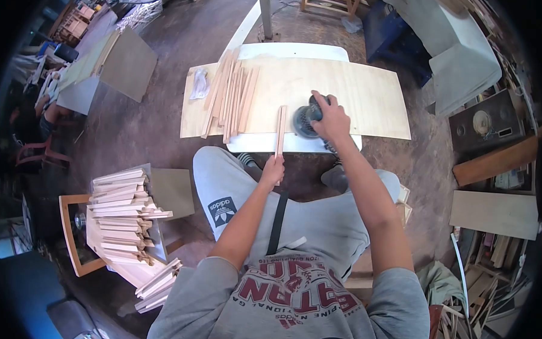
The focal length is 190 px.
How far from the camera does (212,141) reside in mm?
1144

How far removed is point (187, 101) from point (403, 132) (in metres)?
0.910

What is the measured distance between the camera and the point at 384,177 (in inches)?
20.62

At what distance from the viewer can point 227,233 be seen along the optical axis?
0.410m

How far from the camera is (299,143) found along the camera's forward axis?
63.8cm

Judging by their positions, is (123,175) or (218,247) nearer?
(218,247)

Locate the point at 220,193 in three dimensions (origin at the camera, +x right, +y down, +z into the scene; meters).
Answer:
(-0.150, 0.070, 0.529)

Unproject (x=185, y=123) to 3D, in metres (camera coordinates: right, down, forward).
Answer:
(-0.339, -0.184, 0.664)

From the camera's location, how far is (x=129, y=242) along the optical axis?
523mm

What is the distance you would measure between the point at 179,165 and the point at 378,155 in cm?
131.0

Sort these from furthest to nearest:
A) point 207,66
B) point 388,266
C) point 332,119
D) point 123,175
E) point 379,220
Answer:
1. point 207,66
2. point 123,175
3. point 332,119
4. point 379,220
5. point 388,266

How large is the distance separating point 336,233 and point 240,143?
0.430 m

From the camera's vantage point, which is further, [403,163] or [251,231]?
[403,163]

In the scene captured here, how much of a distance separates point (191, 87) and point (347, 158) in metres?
0.661

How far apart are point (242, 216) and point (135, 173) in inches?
20.06

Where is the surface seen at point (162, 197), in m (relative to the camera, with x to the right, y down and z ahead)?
(-0.657, 0.163, 0.972)

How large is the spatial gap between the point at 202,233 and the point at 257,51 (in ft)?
3.538

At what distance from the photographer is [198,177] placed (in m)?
0.546

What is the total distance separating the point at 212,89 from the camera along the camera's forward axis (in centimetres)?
65.9

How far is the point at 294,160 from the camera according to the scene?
3.511ft

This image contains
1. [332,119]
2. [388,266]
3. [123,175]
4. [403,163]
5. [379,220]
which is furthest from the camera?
[403,163]

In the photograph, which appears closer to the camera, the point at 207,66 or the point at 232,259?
the point at 232,259

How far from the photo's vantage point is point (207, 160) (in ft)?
1.809
